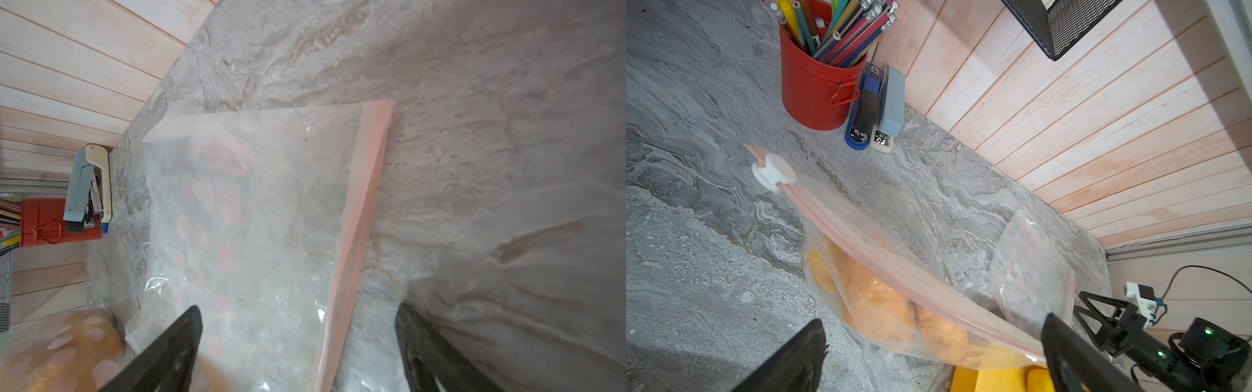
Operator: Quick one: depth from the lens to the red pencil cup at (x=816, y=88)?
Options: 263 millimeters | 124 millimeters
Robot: 263 millimeters
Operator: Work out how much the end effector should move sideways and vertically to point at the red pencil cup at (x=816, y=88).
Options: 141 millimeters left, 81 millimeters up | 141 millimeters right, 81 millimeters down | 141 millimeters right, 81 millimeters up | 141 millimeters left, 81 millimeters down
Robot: 141 millimeters left, 81 millimeters up
